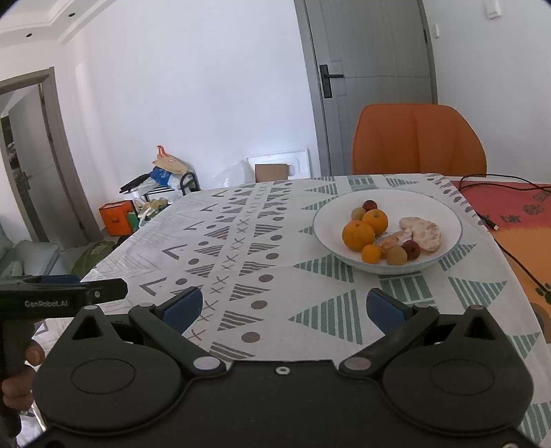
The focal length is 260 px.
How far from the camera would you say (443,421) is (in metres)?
0.032

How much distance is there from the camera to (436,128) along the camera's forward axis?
2.326 ft

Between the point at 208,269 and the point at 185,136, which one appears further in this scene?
the point at 185,136

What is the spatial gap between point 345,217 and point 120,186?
2551mm

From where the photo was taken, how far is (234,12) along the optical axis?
1325 mm

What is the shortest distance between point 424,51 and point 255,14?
118.0cm

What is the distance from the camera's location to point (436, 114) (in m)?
0.704

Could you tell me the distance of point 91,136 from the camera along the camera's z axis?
6.485 feet

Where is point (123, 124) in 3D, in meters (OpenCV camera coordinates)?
(-1.446, -0.938, 1.876)

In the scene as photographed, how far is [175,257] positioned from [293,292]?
22.1cm

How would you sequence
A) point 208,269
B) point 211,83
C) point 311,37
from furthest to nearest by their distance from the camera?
point 211,83 → point 311,37 → point 208,269

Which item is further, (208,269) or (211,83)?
(211,83)

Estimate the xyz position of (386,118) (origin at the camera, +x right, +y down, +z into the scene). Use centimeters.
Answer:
(33.7, -35.7, 74.2)

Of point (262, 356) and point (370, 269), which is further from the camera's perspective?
point (370, 269)

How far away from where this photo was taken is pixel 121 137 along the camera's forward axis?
1939 mm

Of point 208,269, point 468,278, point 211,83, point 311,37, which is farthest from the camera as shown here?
point 211,83

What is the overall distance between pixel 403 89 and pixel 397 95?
6.2 cm

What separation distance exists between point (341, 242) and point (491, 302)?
0.214 metres

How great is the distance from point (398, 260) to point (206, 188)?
197.4cm

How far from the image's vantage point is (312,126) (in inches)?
66.07

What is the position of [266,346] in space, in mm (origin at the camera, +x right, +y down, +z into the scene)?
(-16, 114, 231)

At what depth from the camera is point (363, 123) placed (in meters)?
0.746

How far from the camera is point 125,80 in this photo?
1667 millimetres
